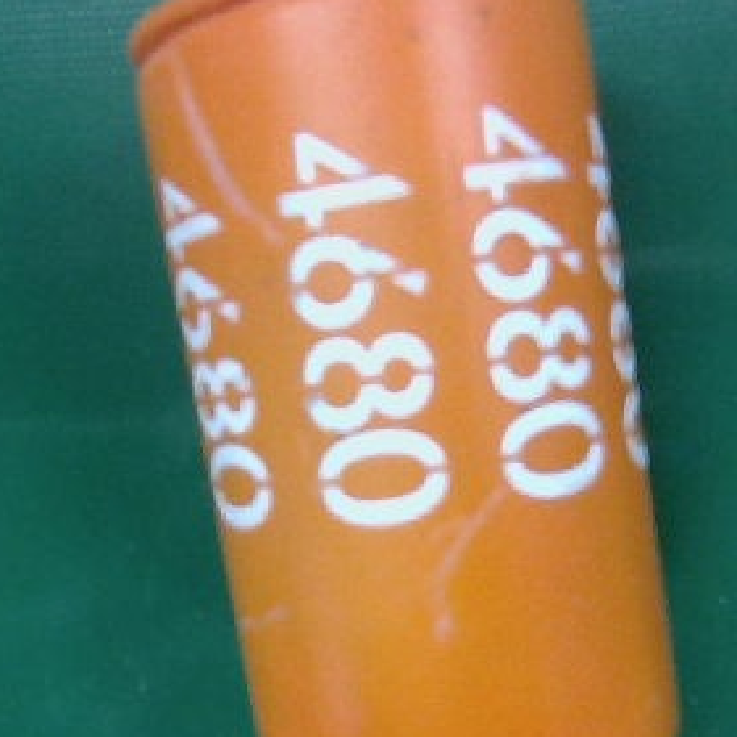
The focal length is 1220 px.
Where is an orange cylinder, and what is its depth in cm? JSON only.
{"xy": [380, 167], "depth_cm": 10.6}
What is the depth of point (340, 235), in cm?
10.8
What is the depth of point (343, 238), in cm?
10.8
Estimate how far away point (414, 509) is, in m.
0.11
